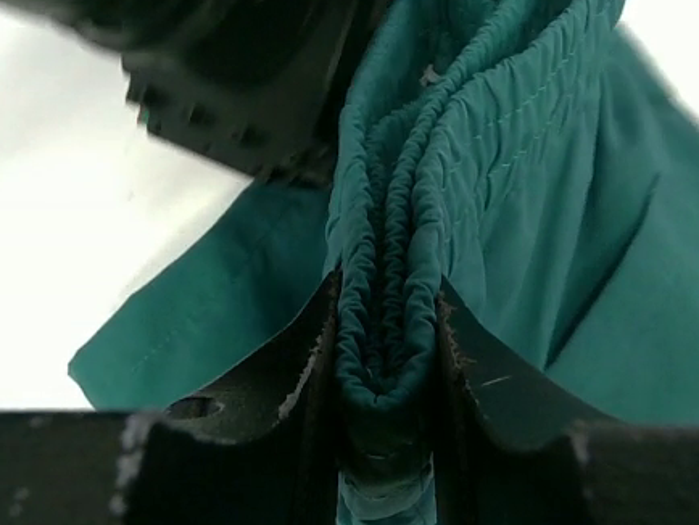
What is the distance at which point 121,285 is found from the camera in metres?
0.27

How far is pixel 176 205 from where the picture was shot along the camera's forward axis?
285 mm

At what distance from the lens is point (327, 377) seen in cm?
11.0

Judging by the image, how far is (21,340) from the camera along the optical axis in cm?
25.9

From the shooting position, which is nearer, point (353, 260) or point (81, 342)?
point (353, 260)

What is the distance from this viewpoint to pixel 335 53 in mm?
178

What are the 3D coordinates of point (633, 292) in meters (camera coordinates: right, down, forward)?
(0.134, 0.014, 0.278)

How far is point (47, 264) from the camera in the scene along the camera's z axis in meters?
0.27

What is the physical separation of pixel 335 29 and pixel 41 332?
0.18m

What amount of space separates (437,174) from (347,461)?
0.08m

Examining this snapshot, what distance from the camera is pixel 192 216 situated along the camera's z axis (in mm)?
284

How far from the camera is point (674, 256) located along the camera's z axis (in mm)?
287

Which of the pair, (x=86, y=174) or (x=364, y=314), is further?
(x=86, y=174)

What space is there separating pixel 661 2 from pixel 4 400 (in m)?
0.40

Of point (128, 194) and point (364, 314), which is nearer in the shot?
point (364, 314)

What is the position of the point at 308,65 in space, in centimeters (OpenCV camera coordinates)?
(-1.1, -5.7, 17.6)

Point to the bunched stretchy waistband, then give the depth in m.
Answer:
(509,82), 0.196 m
